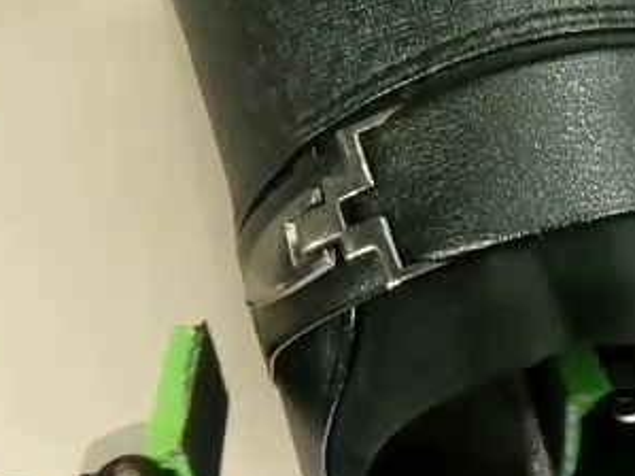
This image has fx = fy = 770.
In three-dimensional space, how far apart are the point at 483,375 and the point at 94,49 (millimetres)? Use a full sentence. In the real scene, the point at 483,375 and the point at 94,49 are separated by 111 millimetres, point to point.
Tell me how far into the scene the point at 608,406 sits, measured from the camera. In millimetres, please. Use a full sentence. In camera coordinates, the point at 608,406 has a depth of 107 millimetres.
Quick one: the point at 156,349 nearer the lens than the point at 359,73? no
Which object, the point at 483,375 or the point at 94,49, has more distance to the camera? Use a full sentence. Of the point at 483,375 and the point at 94,49, the camera is farther from the point at 94,49.
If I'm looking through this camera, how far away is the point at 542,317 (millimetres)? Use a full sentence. In this image, the depth of the point at 542,317 is roughly 98 millimetres.
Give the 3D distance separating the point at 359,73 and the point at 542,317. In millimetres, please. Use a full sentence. The vector from the point at 359,73 to the point at 542,317 has a length of 42 millimetres.
